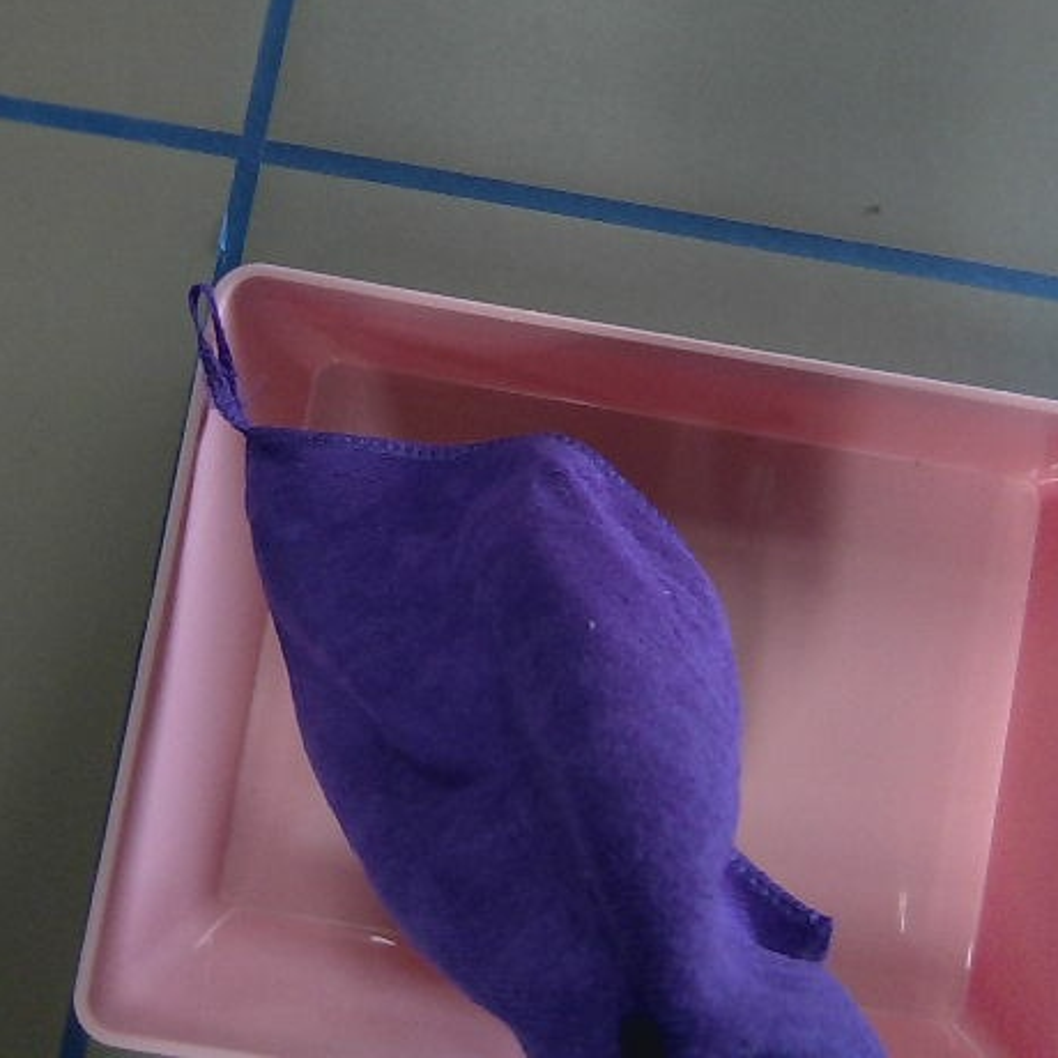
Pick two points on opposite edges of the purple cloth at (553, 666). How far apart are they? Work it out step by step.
True span ≈ 12.6 cm
Edge pixels: (308, 755), (721, 606)
Apparent span = √((721 − 308)² + (755 − 606)²) = 439 px
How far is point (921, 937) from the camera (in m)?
0.431
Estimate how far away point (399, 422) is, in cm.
43.4
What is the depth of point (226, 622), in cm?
38.6
